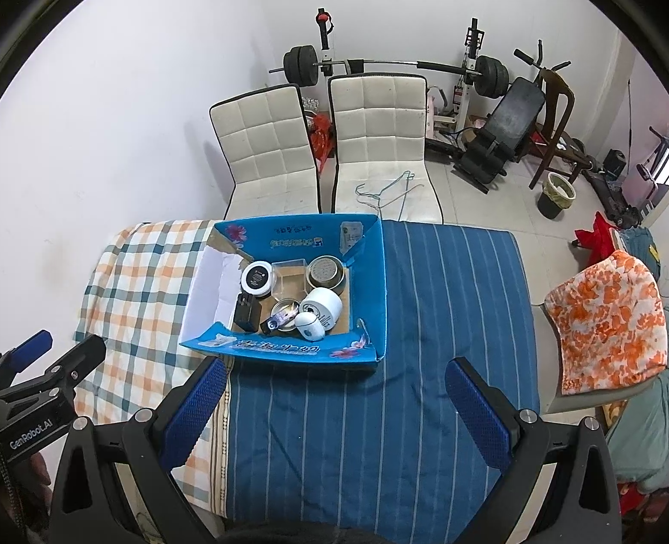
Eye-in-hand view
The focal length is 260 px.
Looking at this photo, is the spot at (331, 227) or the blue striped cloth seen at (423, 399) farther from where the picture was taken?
spot at (331, 227)

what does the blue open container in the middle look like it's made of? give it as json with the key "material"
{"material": "cardboard"}

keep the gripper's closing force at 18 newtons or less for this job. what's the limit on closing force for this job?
the closing force should be at most 18 newtons.

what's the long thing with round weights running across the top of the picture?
a barbell

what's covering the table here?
the table is covered with a blue striped cloth and a checkered cloth.

